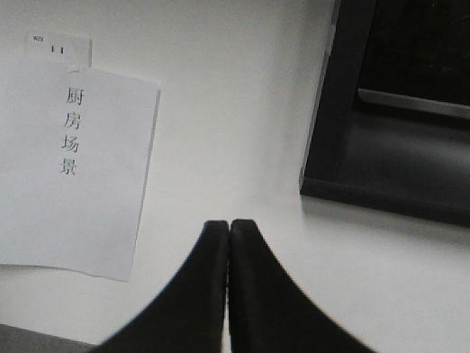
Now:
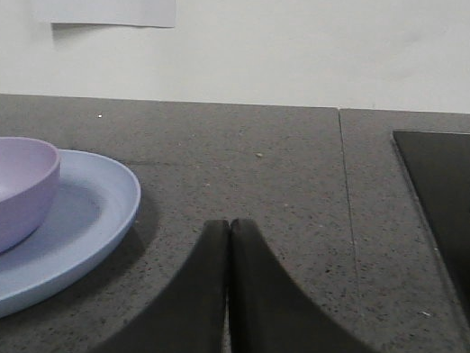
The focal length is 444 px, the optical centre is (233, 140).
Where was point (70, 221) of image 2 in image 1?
out of view
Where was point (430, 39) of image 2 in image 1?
[371, 335]
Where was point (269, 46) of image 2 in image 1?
hidden
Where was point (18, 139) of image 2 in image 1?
out of view
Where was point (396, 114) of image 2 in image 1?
out of view
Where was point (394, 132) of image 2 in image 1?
out of view
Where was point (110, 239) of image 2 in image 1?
out of view
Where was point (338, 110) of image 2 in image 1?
out of view
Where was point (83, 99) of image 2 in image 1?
[20, 338]
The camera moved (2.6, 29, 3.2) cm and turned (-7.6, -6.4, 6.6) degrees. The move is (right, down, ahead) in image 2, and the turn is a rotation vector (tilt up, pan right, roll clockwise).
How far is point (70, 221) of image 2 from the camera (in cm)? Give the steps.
In image 1: out of view, so can't triangulate
Depth by eye ≈ 33.8 cm
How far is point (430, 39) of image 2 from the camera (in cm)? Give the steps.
In image 1: (371, 335)
Lens distortion: small
Corrected for the turn = (371, 335) rotated by (7.6, 6.4, -6.6) degrees = (438, 256)
Shift in y = 256 − 39 = 217 px
Pixels from centre = 256 − 140 = 116 px
Depth = (focal length × move down − pixels from centre × move ahead) ÷ shift = (444 × 29 − 116 × 3.2) ÷ 217 = (12876 − 371.2) ÷ 217 = 12504.8 ÷ 217 = 57.6 cm
